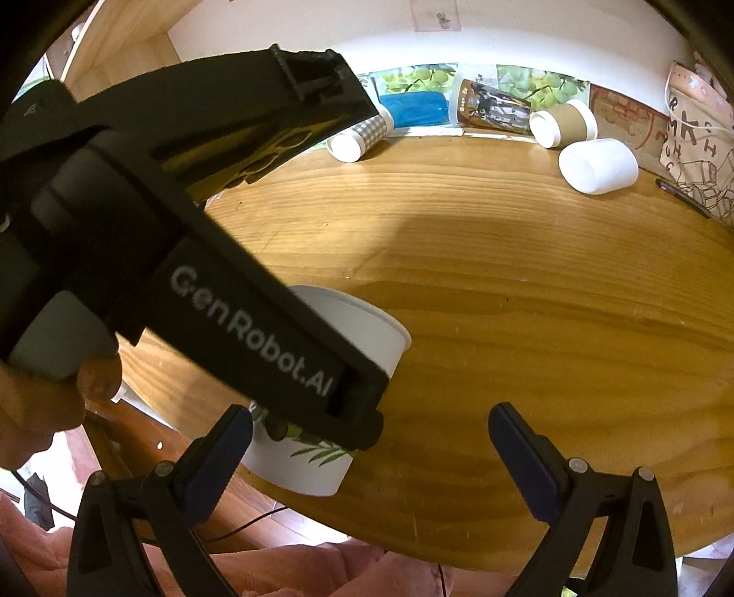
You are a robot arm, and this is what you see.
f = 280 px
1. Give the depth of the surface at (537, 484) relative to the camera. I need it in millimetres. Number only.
68
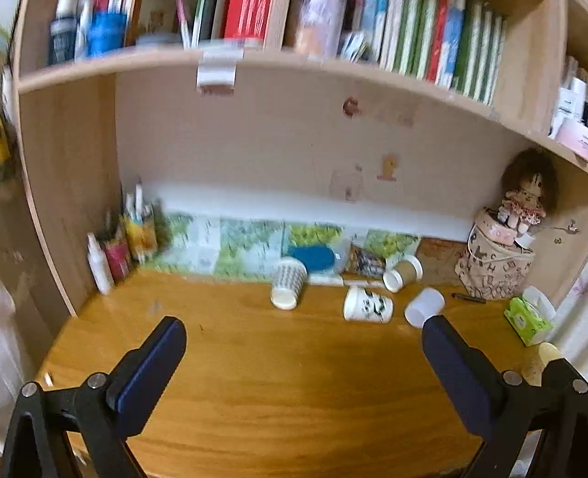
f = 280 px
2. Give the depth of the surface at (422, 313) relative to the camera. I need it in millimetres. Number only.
531
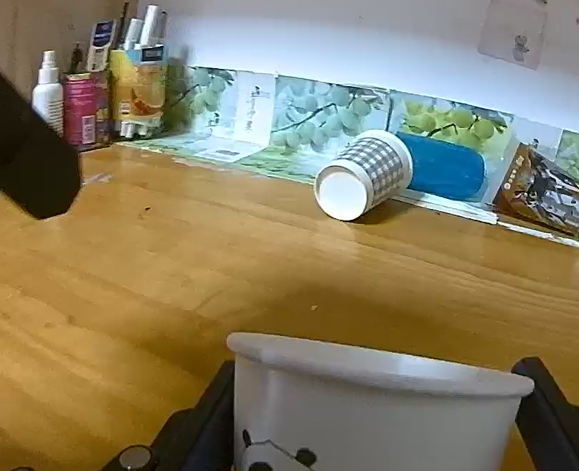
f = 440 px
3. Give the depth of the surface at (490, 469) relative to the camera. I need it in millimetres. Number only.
72
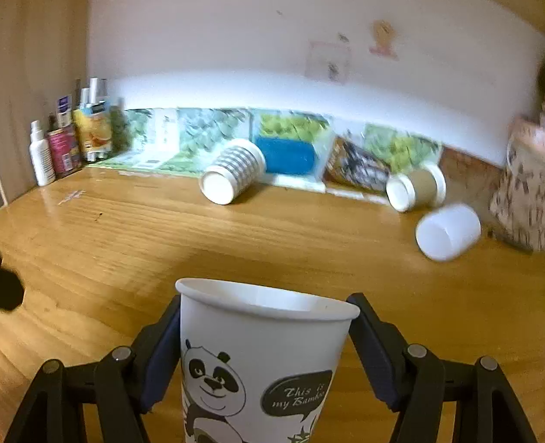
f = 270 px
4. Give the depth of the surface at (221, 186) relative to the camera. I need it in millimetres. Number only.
344
